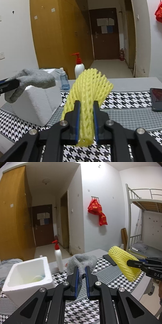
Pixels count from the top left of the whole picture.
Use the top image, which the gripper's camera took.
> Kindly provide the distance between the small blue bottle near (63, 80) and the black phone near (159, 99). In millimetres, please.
487
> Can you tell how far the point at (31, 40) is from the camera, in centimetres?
152.5
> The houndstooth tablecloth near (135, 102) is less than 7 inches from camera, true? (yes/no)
no
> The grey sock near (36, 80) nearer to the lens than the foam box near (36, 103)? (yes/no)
yes
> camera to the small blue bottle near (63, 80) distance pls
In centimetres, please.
55.5
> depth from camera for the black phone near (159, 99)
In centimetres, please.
33.4
